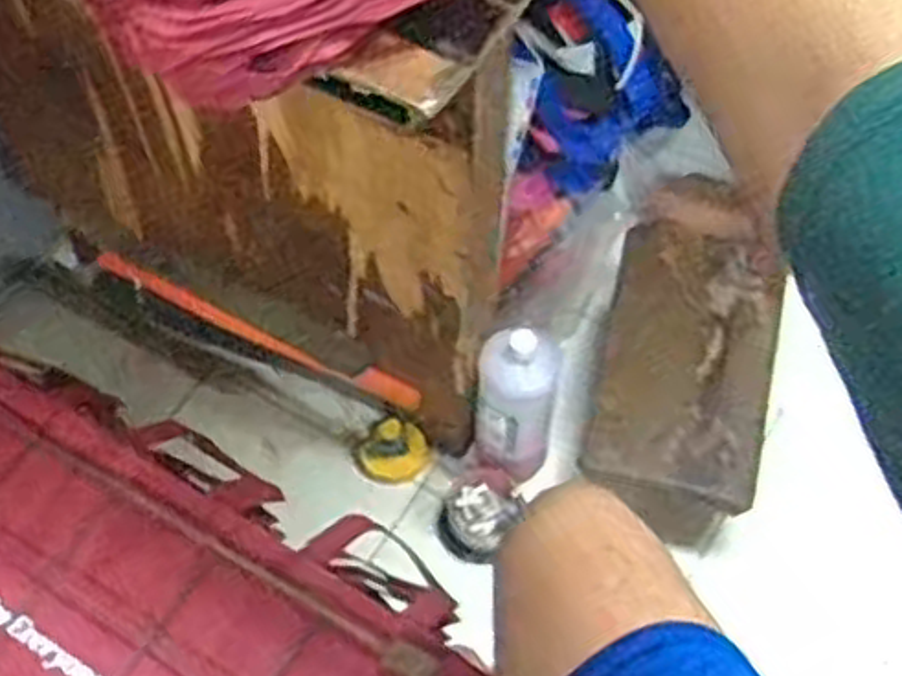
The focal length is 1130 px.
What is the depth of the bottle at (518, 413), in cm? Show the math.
Edge pixels: (533, 328), (509, 475)
True size ≈ 15.4 cm
Size in the image = √((533 − 509)² + (475 − 328)²) = 149 px
Depth = focal length × true size / size in the image = 1130 × 15.4 / 149 = 116.8 cm
